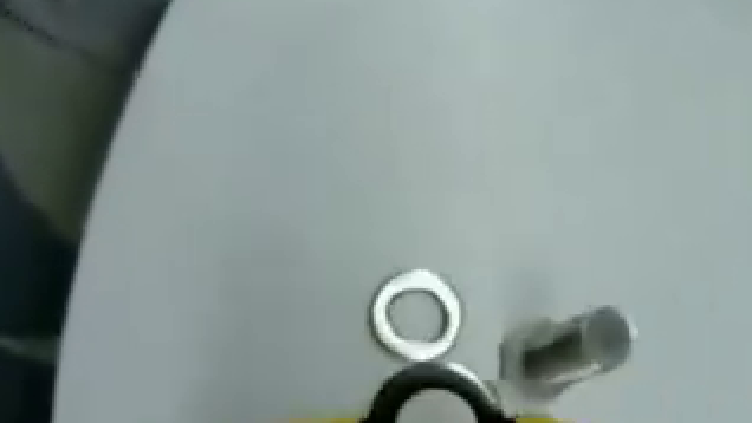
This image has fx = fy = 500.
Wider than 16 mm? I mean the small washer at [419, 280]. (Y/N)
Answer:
Y.
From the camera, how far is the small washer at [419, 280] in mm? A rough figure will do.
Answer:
The camera is 199 mm from the small washer at [419, 280].
